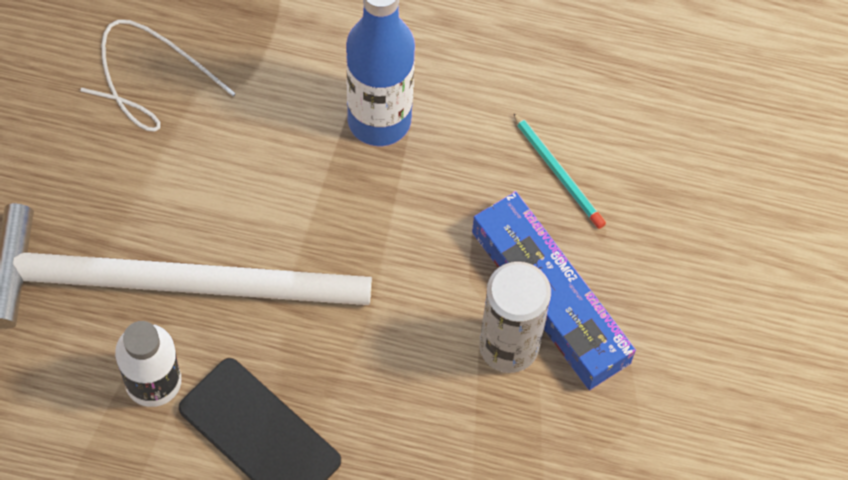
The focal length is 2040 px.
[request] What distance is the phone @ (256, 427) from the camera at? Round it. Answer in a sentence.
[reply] The z-distance from the camera to the phone @ (256, 427) is 1.8 meters.
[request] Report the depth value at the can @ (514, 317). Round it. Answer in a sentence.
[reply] The can @ (514, 317) is at a depth of 1.7 meters.
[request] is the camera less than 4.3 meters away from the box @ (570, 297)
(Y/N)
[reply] Y.
